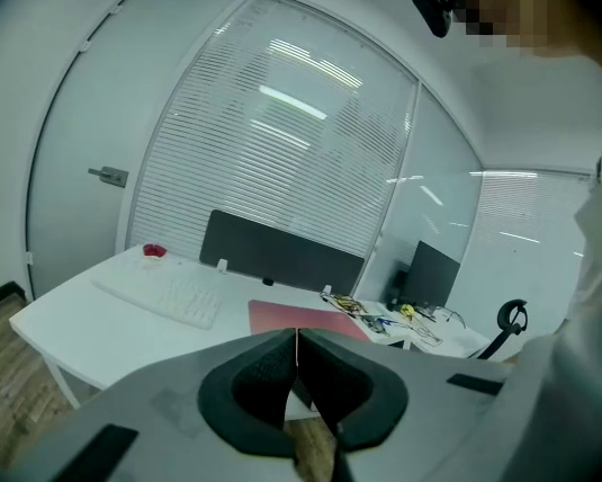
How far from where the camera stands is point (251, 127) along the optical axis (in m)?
0.617

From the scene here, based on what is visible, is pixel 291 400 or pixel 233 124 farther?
pixel 233 124

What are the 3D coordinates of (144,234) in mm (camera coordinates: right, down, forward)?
(-655, -31, 556)

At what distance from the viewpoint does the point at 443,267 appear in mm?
952

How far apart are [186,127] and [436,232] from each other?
161.6 centimetres

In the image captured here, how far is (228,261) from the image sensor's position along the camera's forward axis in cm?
66.2

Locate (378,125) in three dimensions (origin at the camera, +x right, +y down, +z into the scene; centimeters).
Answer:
(43.0, -63.3, 79.8)

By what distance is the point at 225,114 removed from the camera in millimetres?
570

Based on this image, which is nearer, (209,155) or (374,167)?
(209,155)

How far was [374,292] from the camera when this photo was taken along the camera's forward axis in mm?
1000

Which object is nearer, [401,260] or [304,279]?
[304,279]

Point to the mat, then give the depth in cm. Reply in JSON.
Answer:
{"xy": [291, 318], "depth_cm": 53.2}

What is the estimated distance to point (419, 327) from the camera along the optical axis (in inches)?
30.15

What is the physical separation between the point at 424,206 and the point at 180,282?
1.363 metres

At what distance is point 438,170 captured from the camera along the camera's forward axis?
3.267 ft

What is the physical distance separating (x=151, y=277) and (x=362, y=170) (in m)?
0.980

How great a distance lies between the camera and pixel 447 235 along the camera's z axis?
1.159 m

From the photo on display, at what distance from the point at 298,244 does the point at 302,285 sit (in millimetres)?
200
